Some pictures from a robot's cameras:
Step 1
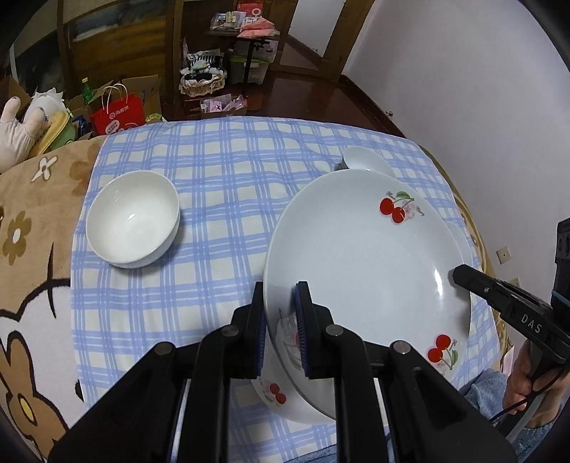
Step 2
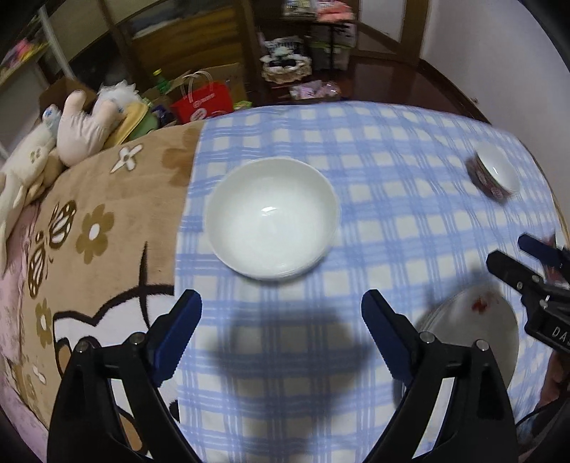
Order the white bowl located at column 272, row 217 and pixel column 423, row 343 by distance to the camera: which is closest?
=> Pixel column 423, row 343
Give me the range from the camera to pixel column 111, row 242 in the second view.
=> 285 mm
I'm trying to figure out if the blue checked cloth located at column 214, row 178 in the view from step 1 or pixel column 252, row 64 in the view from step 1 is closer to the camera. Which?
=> The blue checked cloth located at column 214, row 178 in the view from step 1
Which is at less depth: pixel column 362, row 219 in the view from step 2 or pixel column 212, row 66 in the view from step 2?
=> Pixel column 362, row 219 in the view from step 2
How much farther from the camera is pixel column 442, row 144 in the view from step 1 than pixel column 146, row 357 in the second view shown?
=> 1016 mm
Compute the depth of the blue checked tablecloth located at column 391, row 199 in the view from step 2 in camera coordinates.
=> 266 mm
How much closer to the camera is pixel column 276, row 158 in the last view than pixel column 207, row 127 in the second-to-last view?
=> 148 mm
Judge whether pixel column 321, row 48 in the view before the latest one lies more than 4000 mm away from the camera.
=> No
